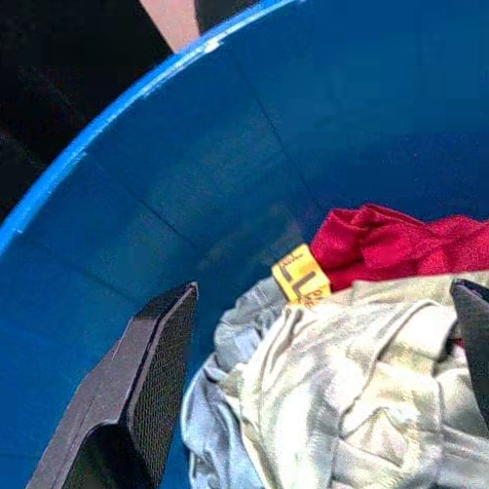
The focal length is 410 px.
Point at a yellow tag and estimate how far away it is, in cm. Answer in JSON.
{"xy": [301, 274], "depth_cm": 27.7}
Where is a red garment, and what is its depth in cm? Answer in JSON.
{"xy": [435, 247], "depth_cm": 24.1}
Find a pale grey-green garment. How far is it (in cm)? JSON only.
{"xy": [364, 389], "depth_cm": 17.5}
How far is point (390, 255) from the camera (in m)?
0.256
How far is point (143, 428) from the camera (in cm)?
7.1
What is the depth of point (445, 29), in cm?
18.8
